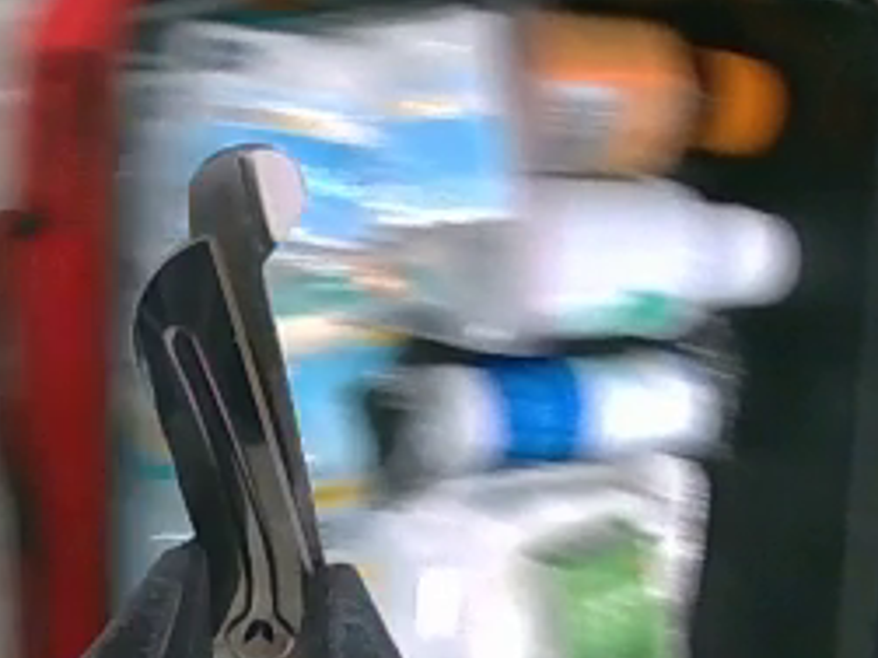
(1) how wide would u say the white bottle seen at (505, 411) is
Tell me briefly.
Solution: 2.8 centimeters wide.
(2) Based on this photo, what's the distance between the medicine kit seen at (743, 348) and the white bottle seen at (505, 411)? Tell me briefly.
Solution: Just about 9.0 centimeters.
